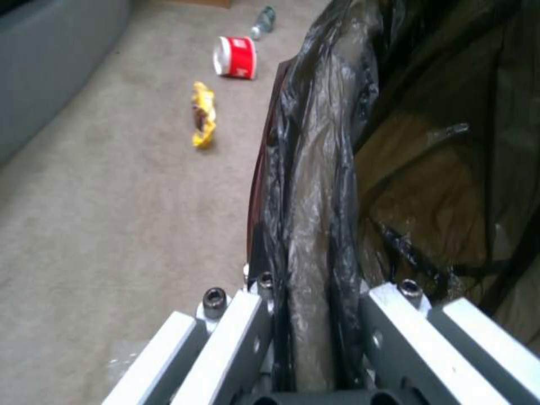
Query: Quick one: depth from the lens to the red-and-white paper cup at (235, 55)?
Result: 33.3 inches
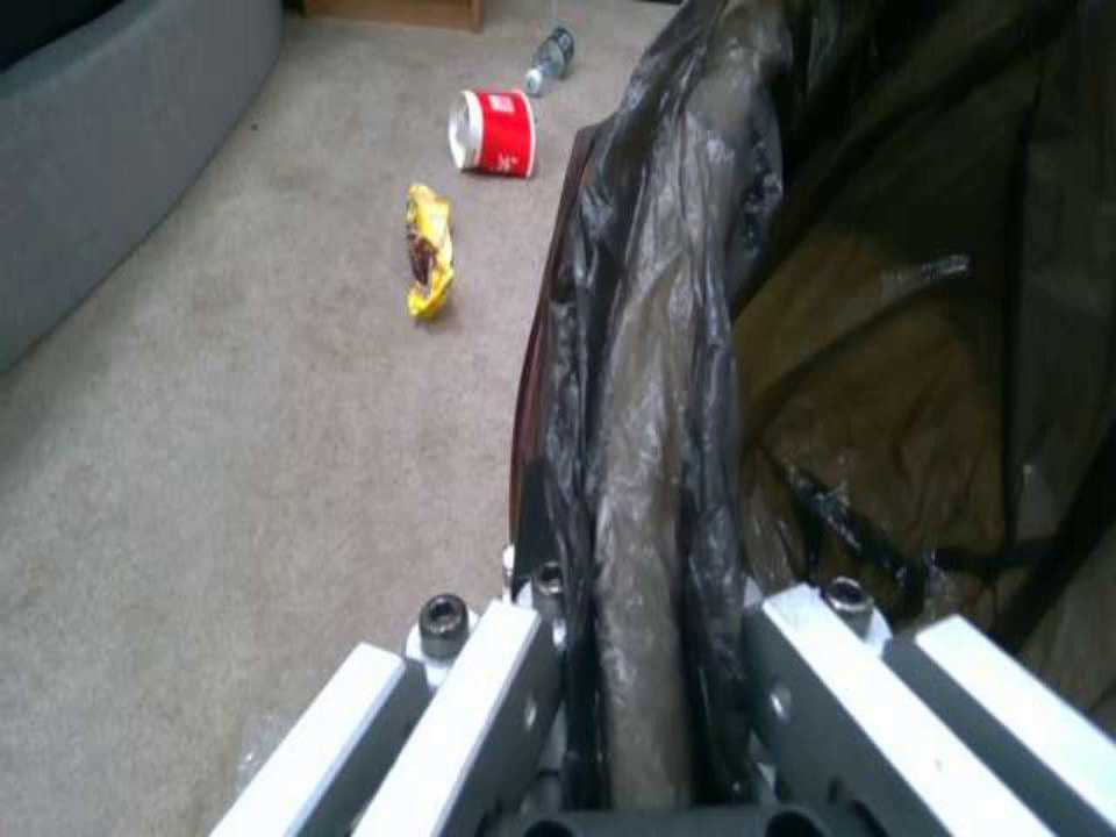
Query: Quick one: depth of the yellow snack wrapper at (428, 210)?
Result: 29.6 inches
